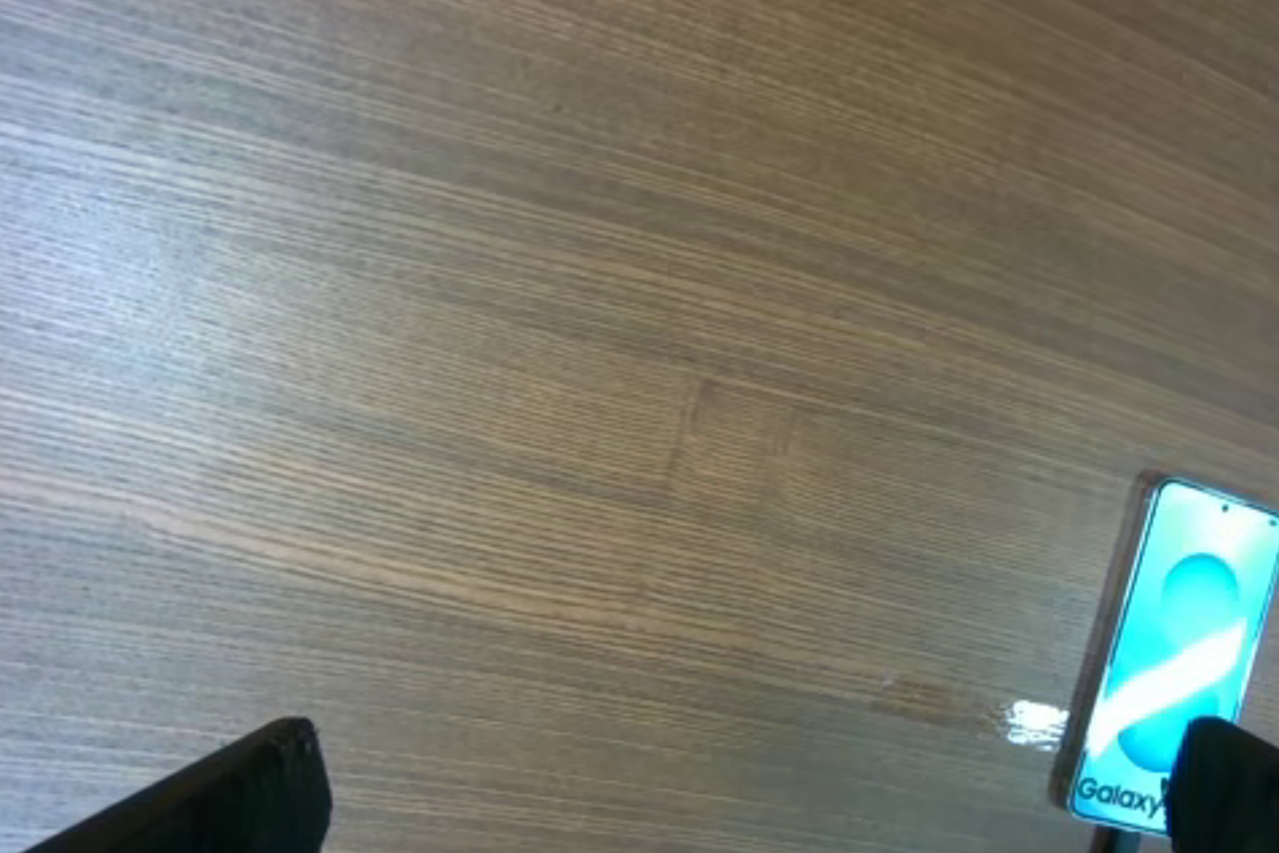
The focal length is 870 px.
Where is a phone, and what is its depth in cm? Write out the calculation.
Pixel: (1210, 548)
Edge pixels: (1130, 827), (1226, 494)
Apparent size = sqrt((1226 - 1130)**2 + (827 - 494)**2) = 347 px
Physical size ~ 14.6 cm
Distance = focal length * physical size / apparent size = 870 * 14.6 / 347 = 36.6 cm
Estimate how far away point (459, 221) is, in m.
0.294
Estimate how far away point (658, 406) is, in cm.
31.2
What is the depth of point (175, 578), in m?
0.275
